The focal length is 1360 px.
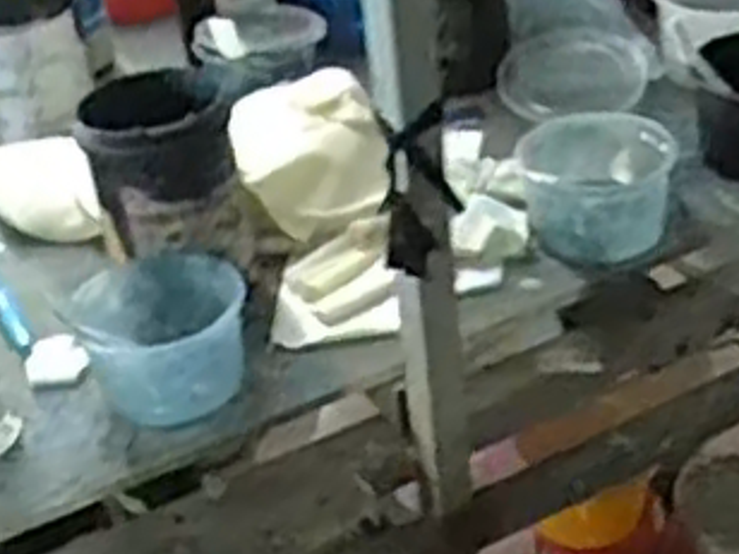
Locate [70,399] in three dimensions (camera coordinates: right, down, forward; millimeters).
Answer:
(-206, 84, 938)

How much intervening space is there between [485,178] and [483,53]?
0.674ft

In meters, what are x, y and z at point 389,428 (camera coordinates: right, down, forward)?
(0.014, 0.106, 0.953)

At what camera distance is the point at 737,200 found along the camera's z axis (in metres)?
1.04

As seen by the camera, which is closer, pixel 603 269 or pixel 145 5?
pixel 603 269

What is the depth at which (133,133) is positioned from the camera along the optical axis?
35.61 inches

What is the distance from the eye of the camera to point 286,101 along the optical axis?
1089 millimetres

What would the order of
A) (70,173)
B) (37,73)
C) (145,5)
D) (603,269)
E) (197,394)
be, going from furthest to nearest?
(145,5) → (37,73) → (70,173) → (603,269) → (197,394)

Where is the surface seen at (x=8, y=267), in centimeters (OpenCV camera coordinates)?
(-29.8, -0.8, 112.5)

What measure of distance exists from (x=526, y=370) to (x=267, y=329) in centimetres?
19.4

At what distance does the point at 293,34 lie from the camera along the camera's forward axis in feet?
4.06

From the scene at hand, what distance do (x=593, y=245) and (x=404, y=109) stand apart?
25.8cm

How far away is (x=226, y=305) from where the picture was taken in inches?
36.88

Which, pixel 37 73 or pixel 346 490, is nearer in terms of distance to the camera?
pixel 346 490

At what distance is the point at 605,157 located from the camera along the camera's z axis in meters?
1.06

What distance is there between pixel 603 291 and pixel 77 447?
38.9 cm

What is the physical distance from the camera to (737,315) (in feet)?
3.38

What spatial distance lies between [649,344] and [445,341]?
214mm

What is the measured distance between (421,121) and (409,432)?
24.0cm

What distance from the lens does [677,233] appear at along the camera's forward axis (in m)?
1.02

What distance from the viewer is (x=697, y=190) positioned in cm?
104.7

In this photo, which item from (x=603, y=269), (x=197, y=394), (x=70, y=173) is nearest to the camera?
(x=197, y=394)

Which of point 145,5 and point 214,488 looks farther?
point 145,5
